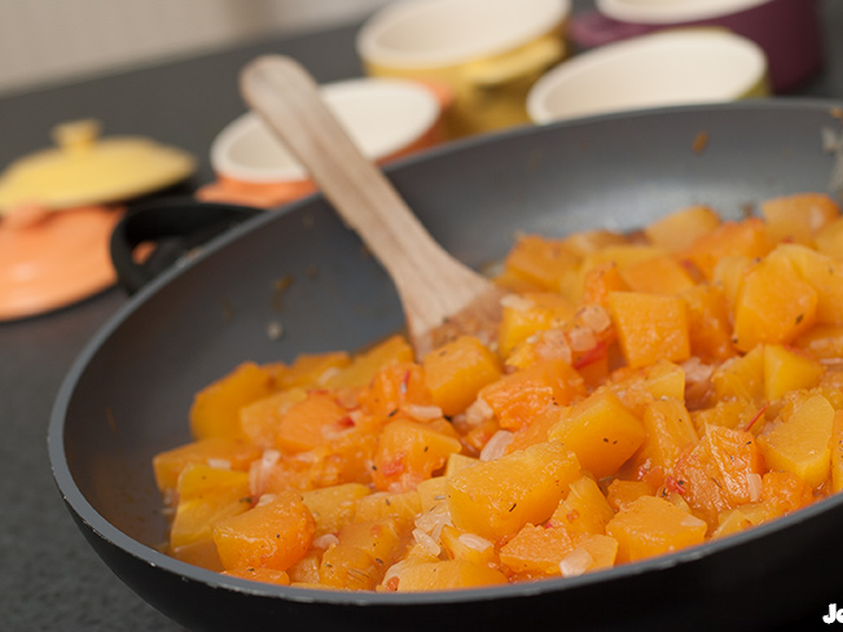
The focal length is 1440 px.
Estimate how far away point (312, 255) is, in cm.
74.7
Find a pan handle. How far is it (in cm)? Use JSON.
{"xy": [167, 235], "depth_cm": 75.6}
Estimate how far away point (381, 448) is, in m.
0.613
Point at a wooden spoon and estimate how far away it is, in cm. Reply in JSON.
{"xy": [373, 209], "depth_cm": 72.2}
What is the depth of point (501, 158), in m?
0.771
